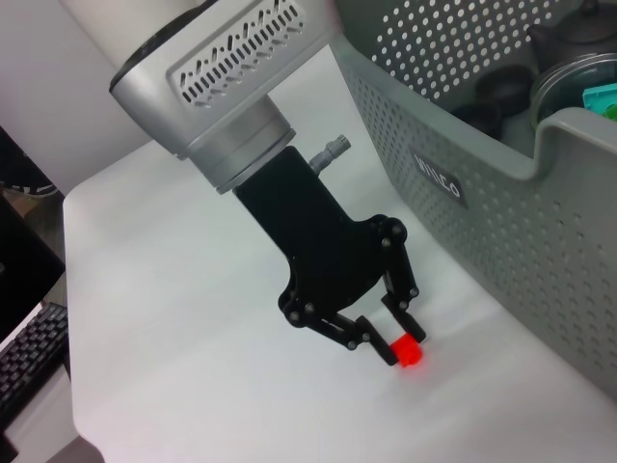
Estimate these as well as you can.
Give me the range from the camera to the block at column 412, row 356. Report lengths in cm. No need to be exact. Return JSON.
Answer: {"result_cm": 36}
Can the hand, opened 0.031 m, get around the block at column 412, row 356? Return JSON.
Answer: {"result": true}
